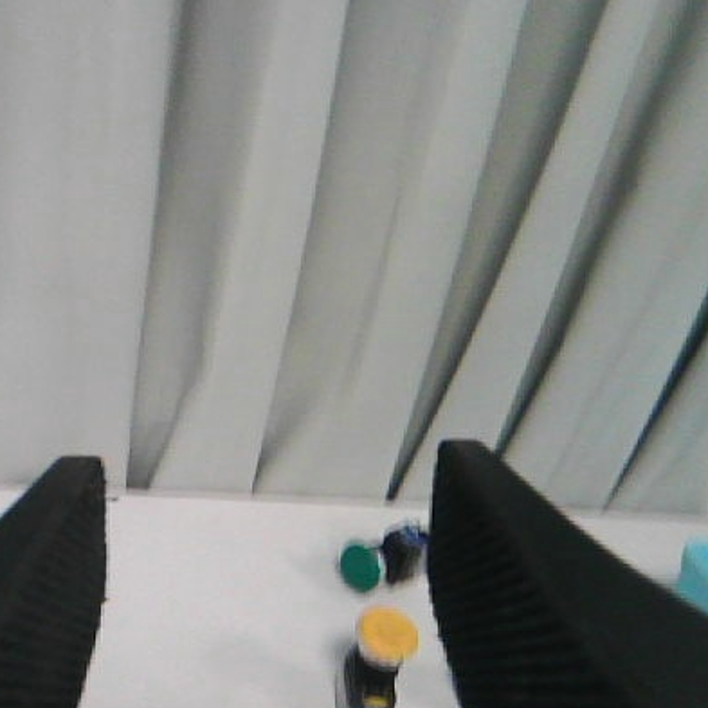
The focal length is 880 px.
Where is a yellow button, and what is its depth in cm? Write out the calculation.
Pixel: (390, 638)
Endpoints: (359, 635), (418, 635)
Apparent size = 418 − 359 = 59 px
Real size ≈ 3.7 cm
Distance from the camera = focal length × real size / apparent size = 880 × 3.7 / 59 = 55.2 cm
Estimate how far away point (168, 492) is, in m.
0.686
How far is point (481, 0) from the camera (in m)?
0.528
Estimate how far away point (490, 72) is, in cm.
55.2
